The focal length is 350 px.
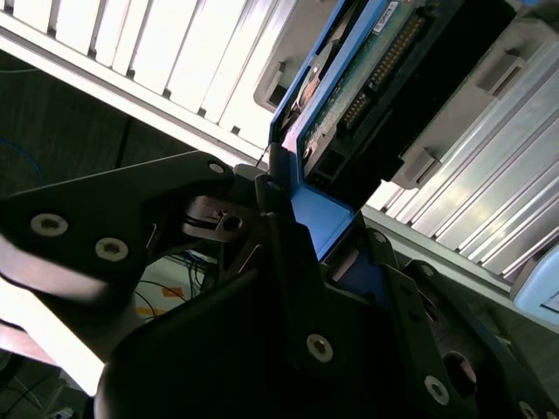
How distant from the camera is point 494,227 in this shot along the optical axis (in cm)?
41.9

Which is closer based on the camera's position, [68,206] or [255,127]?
[68,206]

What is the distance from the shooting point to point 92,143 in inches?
50.04

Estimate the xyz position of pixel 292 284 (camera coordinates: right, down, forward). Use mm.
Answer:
(3, 17, 76)

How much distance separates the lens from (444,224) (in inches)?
16.65

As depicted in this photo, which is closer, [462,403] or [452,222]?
[462,403]

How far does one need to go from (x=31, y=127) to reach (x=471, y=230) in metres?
1.45

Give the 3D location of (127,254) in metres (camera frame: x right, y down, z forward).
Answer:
(-0.030, 0.009, 0.069)

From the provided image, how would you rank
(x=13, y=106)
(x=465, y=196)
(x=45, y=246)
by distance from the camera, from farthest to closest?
1. (x=13, y=106)
2. (x=465, y=196)
3. (x=45, y=246)

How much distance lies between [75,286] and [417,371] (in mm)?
69

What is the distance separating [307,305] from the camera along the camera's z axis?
0.240ft

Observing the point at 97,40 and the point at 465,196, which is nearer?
the point at 97,40

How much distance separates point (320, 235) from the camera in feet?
0.44

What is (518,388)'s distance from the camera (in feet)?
0.27

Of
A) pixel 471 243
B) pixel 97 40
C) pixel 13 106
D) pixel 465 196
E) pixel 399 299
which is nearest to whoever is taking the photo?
pixel 399 299

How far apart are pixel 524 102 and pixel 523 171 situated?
0.08m

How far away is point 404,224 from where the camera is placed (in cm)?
42.5

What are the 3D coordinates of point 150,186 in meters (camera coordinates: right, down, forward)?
(-0.033, -0.005, 0.088)

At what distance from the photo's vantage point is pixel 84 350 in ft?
0.20

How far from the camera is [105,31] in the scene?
329 mm

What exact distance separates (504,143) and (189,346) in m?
0.41

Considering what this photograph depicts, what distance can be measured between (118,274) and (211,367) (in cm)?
2.5

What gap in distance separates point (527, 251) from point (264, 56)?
405mm
